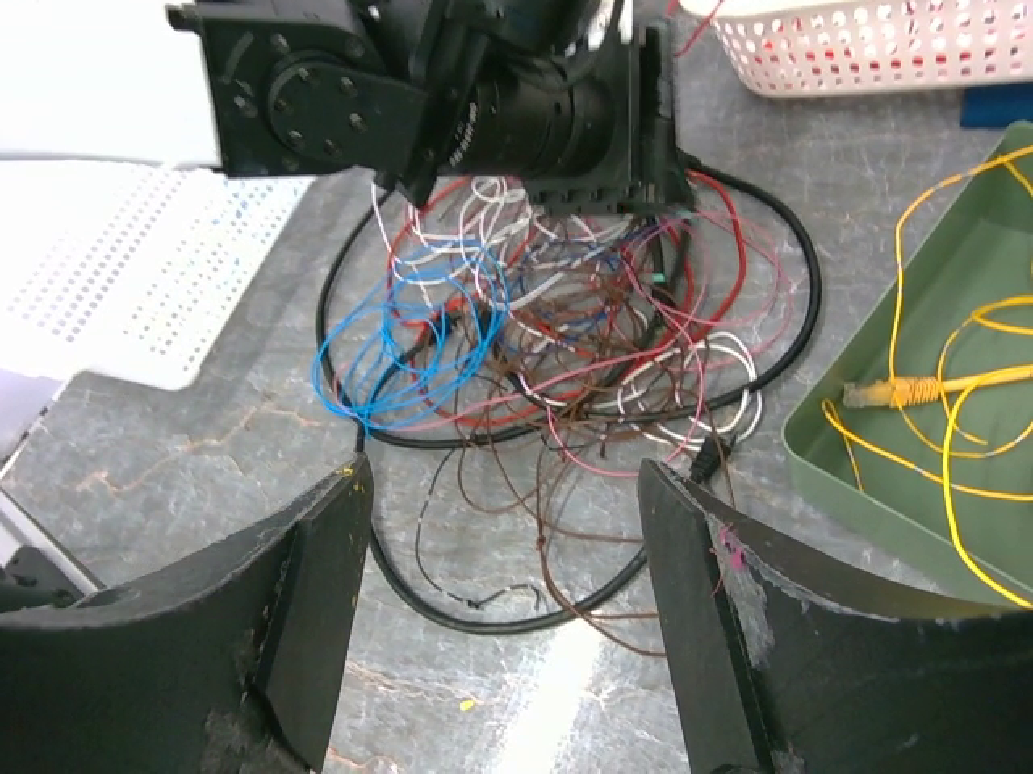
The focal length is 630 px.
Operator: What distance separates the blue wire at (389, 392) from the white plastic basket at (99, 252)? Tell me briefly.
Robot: The distance is about 424 mm.
